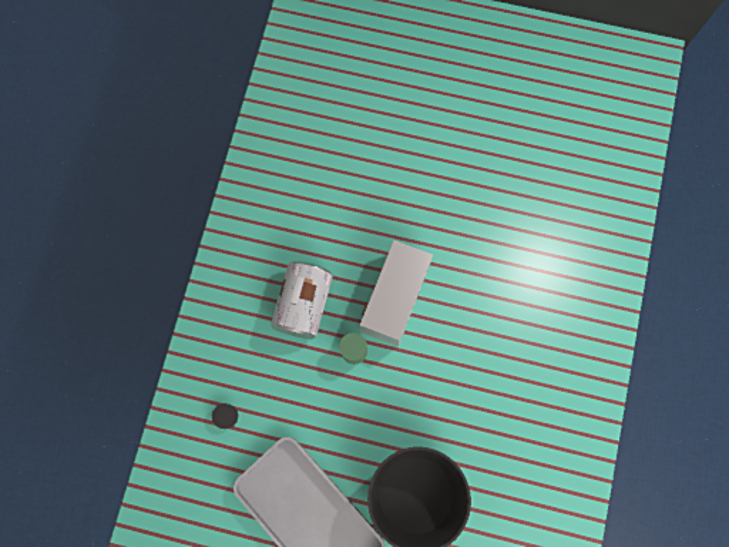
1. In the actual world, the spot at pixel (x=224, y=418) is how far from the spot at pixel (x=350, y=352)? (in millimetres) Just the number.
226
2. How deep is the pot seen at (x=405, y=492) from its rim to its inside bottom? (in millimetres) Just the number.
89
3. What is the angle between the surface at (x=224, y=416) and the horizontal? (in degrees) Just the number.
0
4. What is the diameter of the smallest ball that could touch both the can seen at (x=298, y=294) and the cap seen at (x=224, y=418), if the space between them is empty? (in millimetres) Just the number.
136
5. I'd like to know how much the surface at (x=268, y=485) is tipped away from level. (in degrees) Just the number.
0
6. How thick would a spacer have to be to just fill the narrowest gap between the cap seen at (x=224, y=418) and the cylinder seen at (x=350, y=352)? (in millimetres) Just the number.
187
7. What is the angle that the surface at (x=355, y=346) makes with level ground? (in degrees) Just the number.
0
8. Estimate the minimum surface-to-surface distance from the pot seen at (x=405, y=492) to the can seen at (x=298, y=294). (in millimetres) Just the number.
216
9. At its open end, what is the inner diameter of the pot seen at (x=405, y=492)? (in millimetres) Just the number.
139
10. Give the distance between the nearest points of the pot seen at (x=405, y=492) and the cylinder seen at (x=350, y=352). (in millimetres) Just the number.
149
